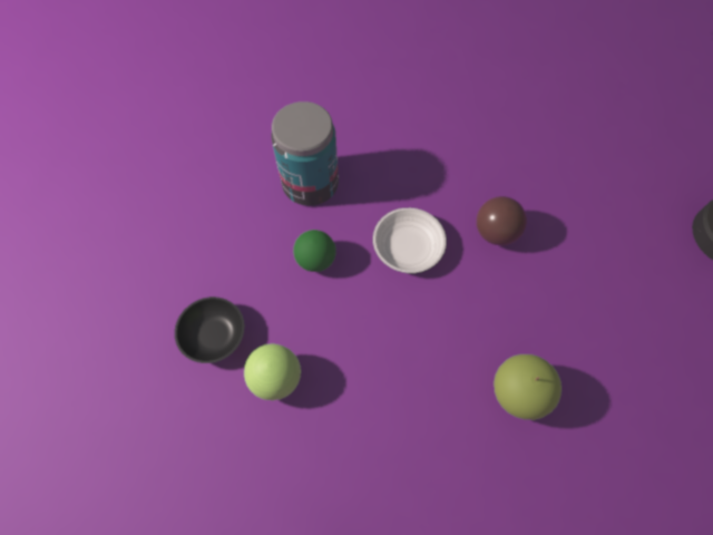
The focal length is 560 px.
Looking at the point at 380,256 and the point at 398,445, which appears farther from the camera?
the point at 380,256

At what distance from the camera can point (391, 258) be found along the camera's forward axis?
30.16 inches

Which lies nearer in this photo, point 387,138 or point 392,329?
point 392,329

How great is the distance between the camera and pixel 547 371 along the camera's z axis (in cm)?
63.8

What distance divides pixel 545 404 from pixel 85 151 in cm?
73.8

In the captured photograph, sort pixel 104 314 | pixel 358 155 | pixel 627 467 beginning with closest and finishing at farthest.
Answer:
1. pixel 627 467
2. pixel 104 314
3. pixel 358 155

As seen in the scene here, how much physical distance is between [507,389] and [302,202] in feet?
1.224

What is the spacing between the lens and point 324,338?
0.725 m

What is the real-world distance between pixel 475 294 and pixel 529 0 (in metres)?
0.570

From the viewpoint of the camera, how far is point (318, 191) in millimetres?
769

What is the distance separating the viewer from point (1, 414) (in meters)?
0.686

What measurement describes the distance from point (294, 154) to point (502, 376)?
0.366 metres

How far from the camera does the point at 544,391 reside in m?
0.627

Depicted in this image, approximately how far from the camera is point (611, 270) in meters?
0.763

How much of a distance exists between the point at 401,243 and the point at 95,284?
1.378 feet

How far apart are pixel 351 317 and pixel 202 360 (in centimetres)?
19.6

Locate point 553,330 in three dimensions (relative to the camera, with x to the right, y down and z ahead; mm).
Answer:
(256, 82, 728)

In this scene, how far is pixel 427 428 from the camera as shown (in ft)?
2.223

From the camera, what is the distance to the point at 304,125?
0.701 m

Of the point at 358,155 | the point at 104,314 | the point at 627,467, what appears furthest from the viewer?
the point at 358,155

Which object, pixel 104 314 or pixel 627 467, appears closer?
pixel 627 467

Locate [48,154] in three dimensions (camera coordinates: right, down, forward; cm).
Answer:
(-46.5, -17.1, 84.6)

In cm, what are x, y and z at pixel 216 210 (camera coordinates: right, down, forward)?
(-20.1, -8.2, 80.5)
